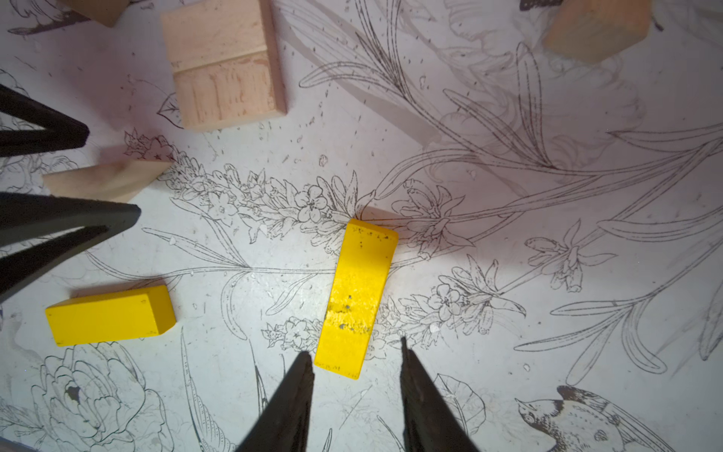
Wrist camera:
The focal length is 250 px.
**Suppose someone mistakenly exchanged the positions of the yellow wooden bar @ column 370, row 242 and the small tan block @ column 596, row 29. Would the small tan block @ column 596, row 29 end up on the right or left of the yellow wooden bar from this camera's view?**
Left

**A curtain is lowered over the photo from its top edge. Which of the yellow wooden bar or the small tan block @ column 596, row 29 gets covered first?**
The small tan block

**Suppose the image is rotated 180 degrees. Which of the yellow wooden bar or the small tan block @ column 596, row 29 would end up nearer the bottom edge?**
The small tan block

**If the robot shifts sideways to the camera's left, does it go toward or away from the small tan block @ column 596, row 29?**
Away from

